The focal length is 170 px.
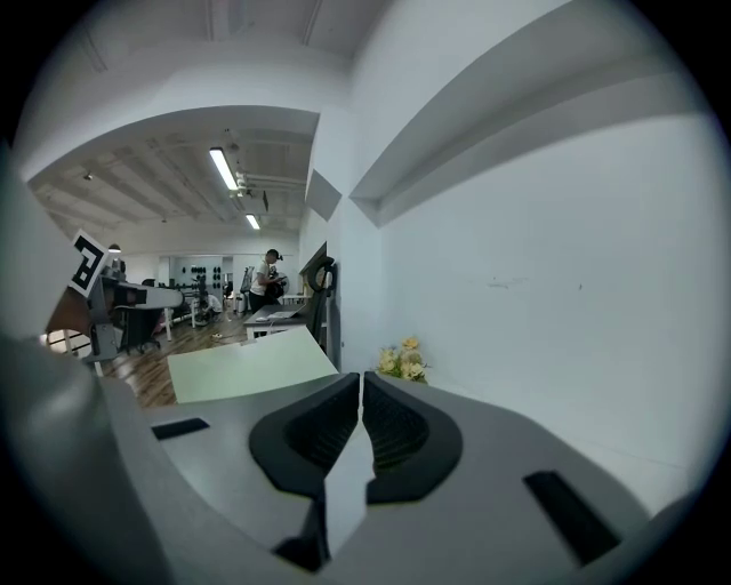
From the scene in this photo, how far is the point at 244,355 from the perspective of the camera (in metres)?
0.282

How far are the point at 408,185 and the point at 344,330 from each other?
69.2cm

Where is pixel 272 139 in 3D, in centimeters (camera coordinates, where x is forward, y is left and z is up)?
(177.8, 131.5, 208.3)

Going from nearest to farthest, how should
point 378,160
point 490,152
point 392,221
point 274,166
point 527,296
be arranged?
point 527,296 < point 490,152 < point 378,160 < point 392,221 < point 274,166

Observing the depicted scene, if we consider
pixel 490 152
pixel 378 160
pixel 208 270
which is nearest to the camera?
pixel 490 152

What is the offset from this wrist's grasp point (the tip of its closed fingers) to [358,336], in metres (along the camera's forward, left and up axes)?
(0.718, 0.035, -0.179)

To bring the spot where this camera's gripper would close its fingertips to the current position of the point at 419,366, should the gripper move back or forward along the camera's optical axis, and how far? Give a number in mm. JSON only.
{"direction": "forward", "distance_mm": 338}

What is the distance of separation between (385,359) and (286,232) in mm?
5326

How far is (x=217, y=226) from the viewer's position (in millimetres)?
4137

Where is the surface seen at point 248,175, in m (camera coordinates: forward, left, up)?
(2.144, 1.892, 1.821)

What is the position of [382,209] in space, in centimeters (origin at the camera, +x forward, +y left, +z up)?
(80.8, -7.6, 39.4)

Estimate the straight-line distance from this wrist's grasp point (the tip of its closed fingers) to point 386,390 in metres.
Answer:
0.030

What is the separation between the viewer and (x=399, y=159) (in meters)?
0.511

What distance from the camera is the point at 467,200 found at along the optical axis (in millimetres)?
396

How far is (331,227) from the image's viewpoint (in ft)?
3.209

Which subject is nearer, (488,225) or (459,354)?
(488,225)

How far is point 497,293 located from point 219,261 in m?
6.288

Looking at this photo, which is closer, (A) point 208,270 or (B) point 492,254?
(B) point 492,254

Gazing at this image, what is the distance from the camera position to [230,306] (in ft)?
14.471

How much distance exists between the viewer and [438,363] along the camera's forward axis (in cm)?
49.9

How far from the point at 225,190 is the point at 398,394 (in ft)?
16.234

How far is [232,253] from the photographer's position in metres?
4.336

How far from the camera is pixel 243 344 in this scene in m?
0.300

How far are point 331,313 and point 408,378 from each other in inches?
24.03

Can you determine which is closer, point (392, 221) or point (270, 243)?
point (392, 221)

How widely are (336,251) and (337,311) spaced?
304 mm

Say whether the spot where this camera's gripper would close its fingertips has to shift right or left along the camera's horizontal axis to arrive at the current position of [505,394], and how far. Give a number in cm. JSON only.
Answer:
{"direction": "right", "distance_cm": 32.8}
